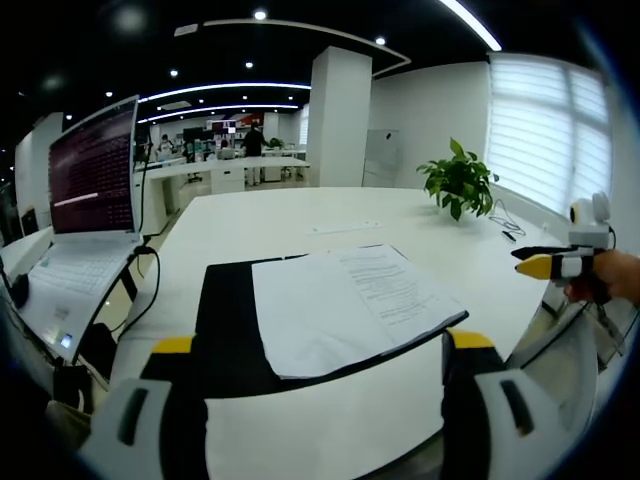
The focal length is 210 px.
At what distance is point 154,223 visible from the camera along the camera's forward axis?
1.91 m

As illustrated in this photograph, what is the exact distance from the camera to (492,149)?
167.6cm

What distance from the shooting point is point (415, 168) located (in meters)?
2.85

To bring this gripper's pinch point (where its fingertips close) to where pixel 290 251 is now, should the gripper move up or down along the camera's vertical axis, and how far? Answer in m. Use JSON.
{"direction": "up", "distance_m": 0.030}

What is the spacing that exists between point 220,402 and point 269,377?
3.03 inches

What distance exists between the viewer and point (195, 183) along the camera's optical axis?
4.36m

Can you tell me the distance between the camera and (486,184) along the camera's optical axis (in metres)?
0.74

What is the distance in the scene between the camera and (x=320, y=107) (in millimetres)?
2553

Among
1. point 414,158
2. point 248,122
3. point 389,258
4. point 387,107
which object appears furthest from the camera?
point 248,122

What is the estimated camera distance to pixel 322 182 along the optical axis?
9.577ft

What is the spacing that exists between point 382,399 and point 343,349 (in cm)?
9.4

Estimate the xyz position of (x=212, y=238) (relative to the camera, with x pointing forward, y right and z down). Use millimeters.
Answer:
(560, -323, -4)

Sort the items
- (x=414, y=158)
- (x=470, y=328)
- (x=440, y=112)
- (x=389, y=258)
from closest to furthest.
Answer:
(x=470, y=328), (x=389, y=258), (x=440, y=112), (x=414, y=158)

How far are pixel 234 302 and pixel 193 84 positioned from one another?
17.450 ft

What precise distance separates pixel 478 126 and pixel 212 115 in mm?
7134

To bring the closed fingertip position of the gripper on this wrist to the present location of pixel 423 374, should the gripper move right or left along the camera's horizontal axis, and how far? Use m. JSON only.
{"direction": "right", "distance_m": 0.140}

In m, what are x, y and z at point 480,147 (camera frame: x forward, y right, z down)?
(1.817, 1.899, -1.111)

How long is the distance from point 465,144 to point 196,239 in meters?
2.88

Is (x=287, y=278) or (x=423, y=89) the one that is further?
(x=423, y=89)

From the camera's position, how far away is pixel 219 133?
4.05 metres

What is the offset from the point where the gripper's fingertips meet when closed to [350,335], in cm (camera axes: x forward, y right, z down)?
(17.8, 3.9, 8.6)

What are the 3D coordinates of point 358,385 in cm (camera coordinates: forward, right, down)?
(22.3, 4.7, 18.9)

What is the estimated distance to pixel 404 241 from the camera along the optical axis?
0.62 metres

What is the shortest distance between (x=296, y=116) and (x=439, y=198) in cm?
684.3

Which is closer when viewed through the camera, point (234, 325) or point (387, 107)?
point (234, 325)

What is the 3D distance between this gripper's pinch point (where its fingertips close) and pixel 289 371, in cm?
17.2

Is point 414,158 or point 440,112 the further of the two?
point 414,158
